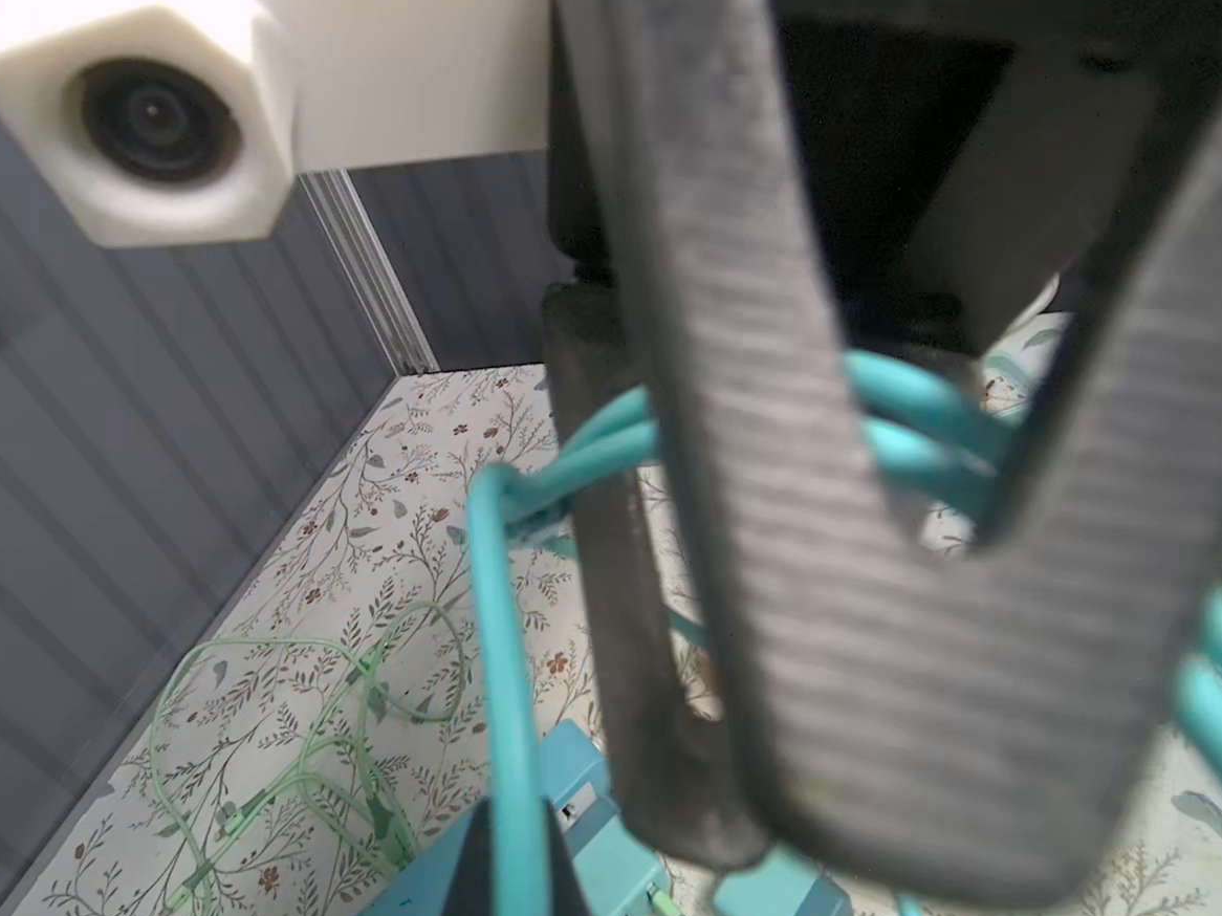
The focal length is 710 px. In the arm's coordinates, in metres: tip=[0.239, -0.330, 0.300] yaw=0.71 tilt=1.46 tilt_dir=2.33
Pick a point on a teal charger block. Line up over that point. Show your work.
Teal charger block: at (784, 909)
Where the gripper would land: below the image
Gap right in the image ≈ 0.026 m
Gap up in the image ≈ 0.094 m
Image right, in the arm's axes = (cos(yaw), sin(yaw)) = (cos(0.71), sin(0.71)) = (0.758, 0.652)
Image up, in the arm's axes = (-sin(yaw), cos(yaw)) = (-0.652, 0.758)
Move = gap right · image right + gap up · image up = 0.026 · (0.758, 0.652) + 0.094 · (-0.652, 0.758) = (-0.042, 0.088) m
Goal = tip + move = (0.239, -0.330) + (-0.042, 0.088) = (0.197, -0.242) m
Length of the move = √((-0.042)² + 0.088²) = 0.098 m
Already lined up (within 0.02 m)? 0.098 ≥ 0.02, so no
